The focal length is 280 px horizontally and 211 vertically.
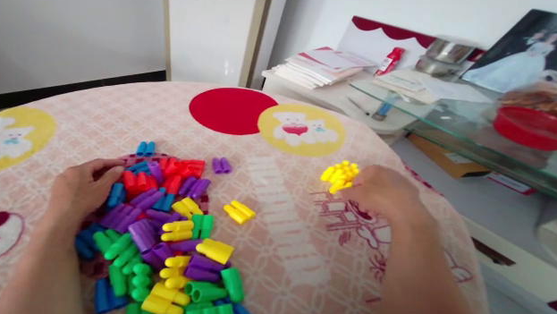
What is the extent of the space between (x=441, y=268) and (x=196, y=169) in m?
0.335

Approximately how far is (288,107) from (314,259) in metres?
0.451

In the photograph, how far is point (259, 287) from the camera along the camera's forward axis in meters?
0.348

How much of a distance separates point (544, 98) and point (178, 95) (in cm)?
92.0

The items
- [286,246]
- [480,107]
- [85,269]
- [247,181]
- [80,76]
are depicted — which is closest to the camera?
[85,269]

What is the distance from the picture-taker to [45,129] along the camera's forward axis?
1.510 feet

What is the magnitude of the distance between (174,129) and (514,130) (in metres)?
0.782

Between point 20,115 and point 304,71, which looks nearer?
point 20,115

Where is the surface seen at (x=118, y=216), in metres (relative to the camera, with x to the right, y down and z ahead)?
(-0.204, 0.099, 0.344)

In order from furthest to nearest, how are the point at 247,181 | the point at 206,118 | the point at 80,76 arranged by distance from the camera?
the point at 80,76 → the point at 206,118 → the point at 247,181

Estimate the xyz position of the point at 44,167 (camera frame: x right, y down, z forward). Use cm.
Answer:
(-37.1, 2.2, 40.5)

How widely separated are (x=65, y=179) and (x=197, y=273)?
217 millimetres

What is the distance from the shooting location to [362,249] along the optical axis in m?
0.421

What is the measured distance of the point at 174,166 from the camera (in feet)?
1.361

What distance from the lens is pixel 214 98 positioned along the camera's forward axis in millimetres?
656

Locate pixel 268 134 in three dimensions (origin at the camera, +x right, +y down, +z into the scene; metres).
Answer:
(-0.024, -0.062, 0.587)

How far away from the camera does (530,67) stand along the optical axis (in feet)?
3.065

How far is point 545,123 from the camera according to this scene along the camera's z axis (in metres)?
0.725

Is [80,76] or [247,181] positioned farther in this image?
[80,76]

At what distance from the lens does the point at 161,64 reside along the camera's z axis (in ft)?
4.410

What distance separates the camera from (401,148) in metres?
1.217

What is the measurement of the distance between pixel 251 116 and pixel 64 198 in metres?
0.413

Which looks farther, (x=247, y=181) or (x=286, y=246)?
(x=247, y=181)
